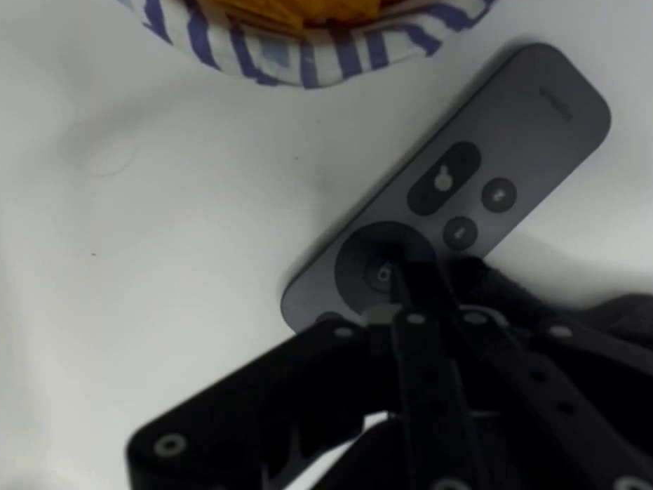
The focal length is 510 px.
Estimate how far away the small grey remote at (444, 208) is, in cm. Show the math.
Real size: about 4.8 cm
Edges: (402, 167), (489, 252)
Apparent size = sqrt((489 - 402)^2 + (252 - 167)^2) = 122 px
Distance from the camera = focal length * real size / apparent size = 510 * 4.8 / 122 = 20.1 cm
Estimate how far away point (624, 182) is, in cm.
19.7
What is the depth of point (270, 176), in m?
0.20
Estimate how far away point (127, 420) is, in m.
0.22
